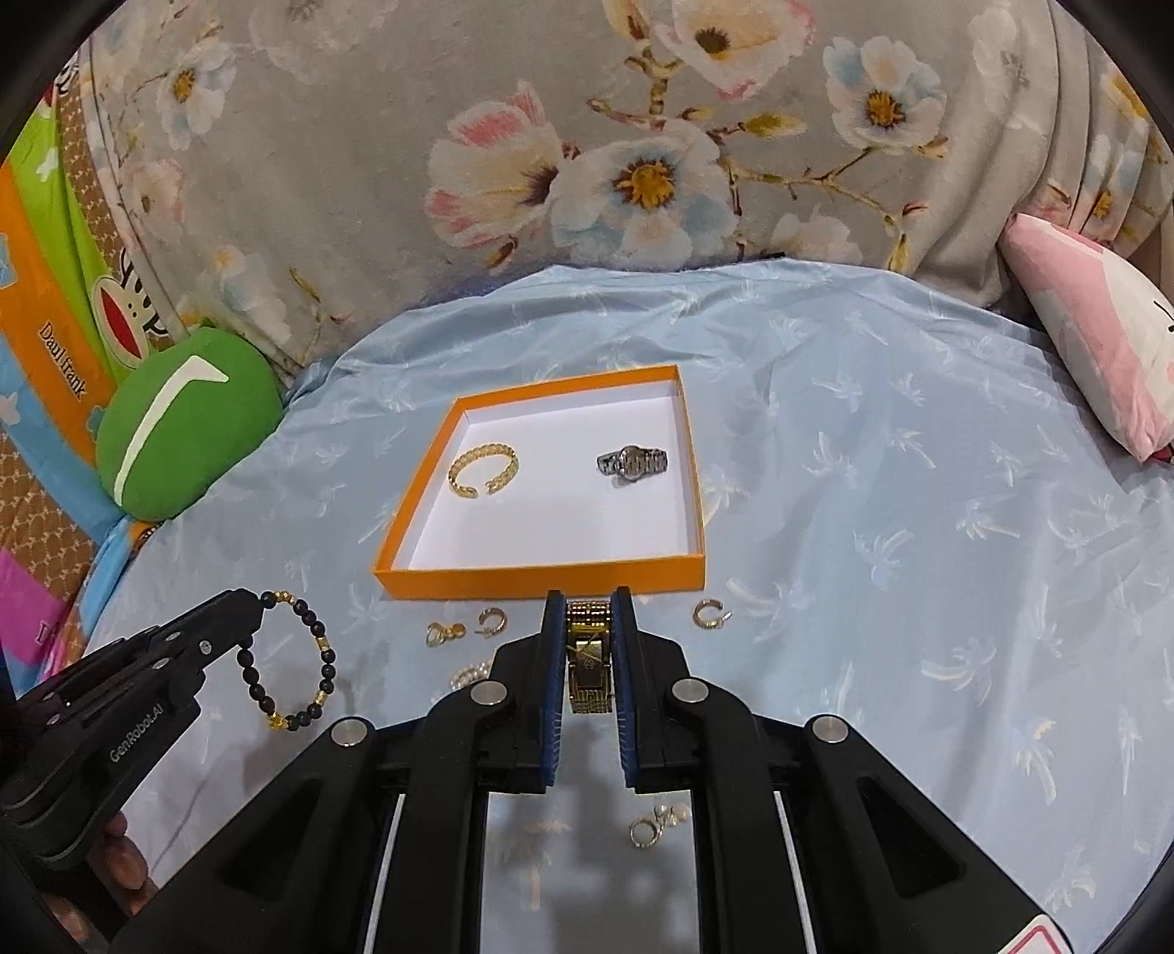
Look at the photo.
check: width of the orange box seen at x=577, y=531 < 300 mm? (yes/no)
yes
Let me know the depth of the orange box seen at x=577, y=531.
about 30.2 cm
